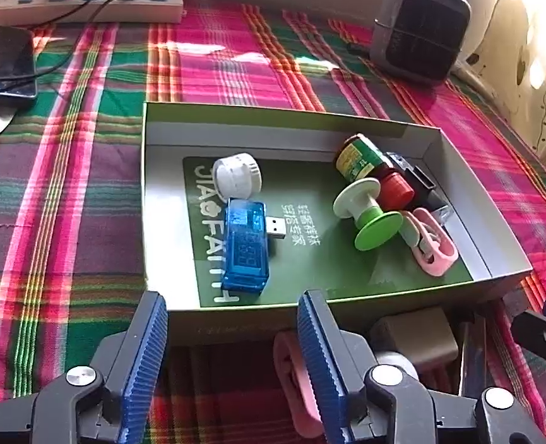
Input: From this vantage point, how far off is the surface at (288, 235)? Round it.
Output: 9 inches
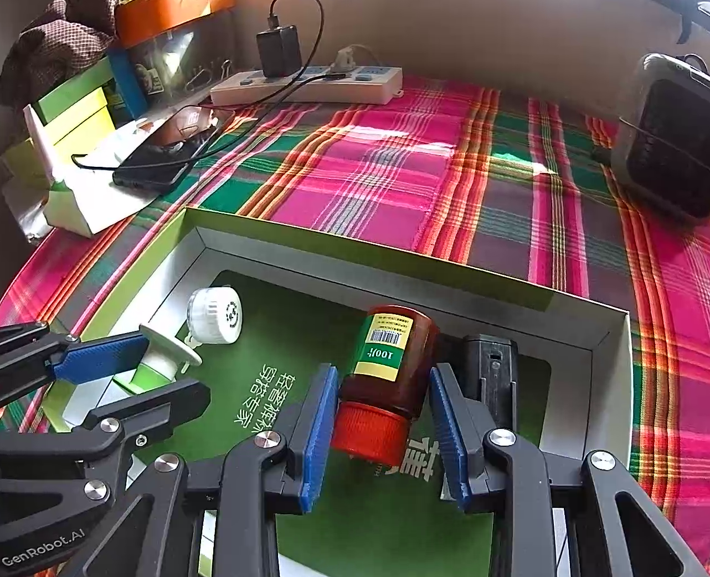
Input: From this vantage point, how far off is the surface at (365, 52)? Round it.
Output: 14 inches
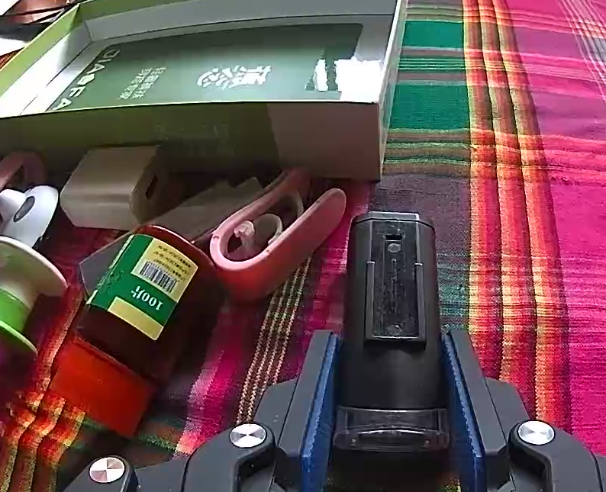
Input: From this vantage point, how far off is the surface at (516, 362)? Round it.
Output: 5 inches
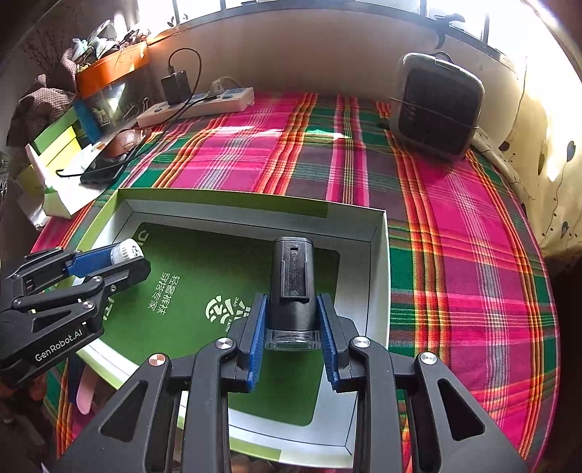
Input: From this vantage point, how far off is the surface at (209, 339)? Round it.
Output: 5 inches
